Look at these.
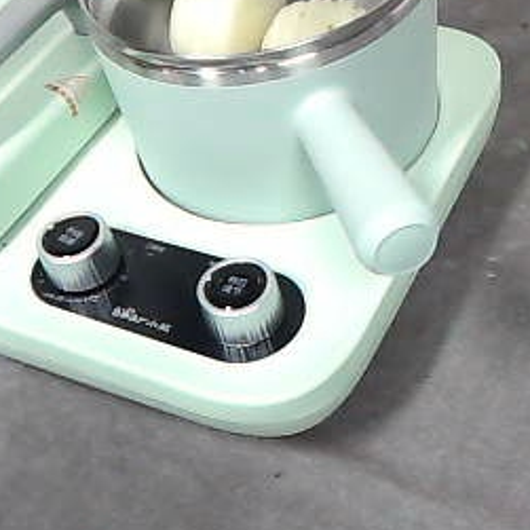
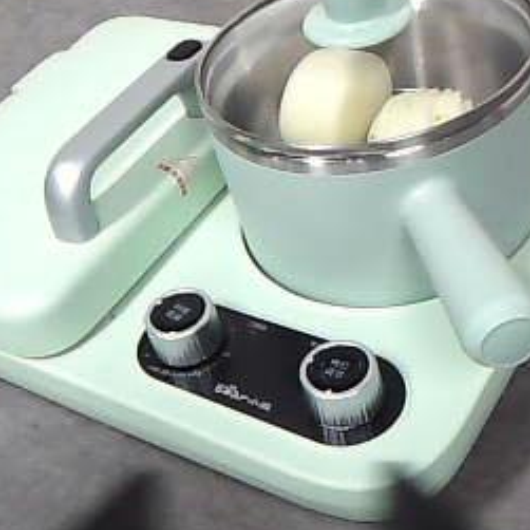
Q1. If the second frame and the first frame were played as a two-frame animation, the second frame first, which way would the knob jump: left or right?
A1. left

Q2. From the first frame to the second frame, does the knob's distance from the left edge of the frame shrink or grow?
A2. grow

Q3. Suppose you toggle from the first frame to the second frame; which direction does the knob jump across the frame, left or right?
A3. right

